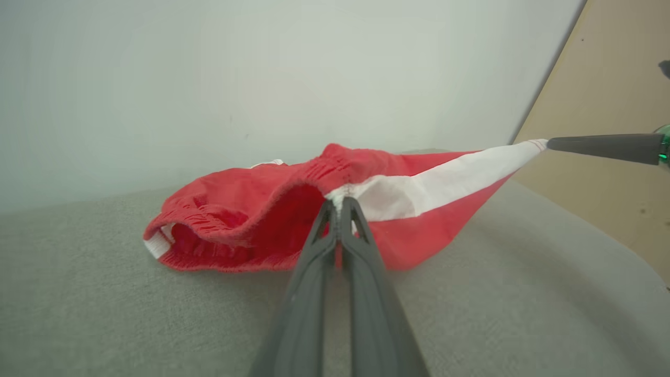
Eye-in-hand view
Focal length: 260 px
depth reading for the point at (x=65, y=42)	30 cm
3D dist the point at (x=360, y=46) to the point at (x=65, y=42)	47 cm
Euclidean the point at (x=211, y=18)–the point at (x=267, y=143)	22 cm
